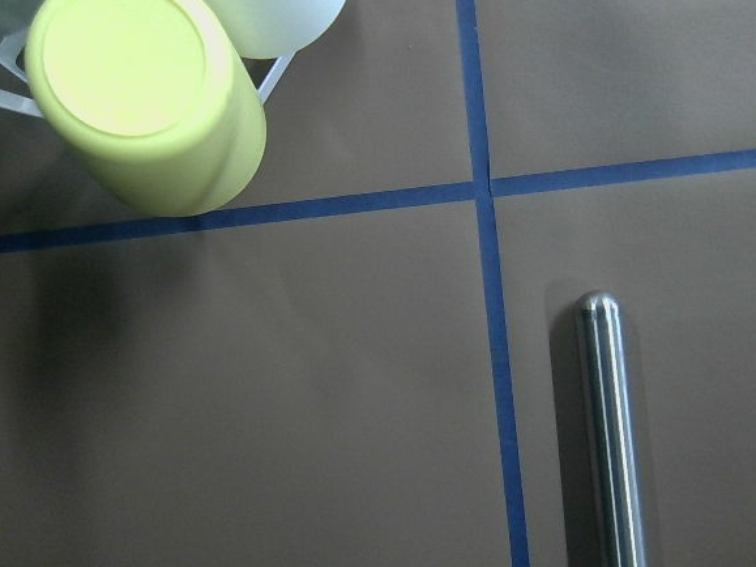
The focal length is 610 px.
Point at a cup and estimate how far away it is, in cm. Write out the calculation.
Pixel: (137, 76)
Opposite edges: (74, 147), (225, 33)
Span in the image = √((225 - 74)² + (147 - 33)²) = 189 px
Actual span ≈ 5.5 cm
Depth = focal length × actual span / span in the image = 610 × 5.5 / 189 = 17.8 cm
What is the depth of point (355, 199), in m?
0.328
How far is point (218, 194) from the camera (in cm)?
23.3
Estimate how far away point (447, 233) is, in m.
0.326
